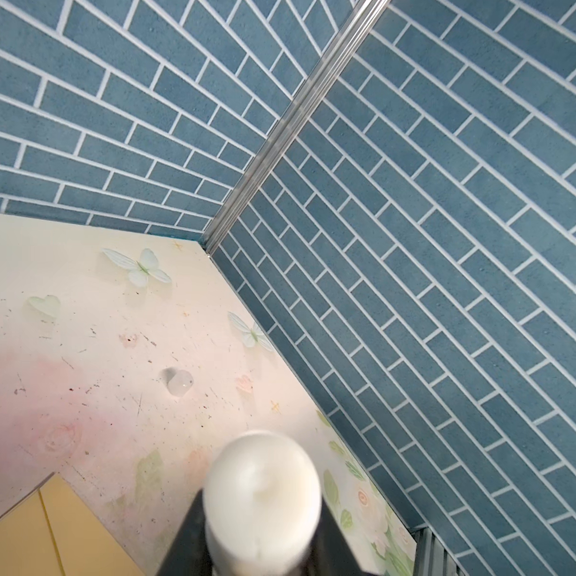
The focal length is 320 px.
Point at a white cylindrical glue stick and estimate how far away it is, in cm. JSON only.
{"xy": [269, 526], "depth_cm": 6.3}
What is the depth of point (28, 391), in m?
0.314
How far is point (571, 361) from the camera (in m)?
0.477
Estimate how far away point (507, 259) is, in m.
0.506
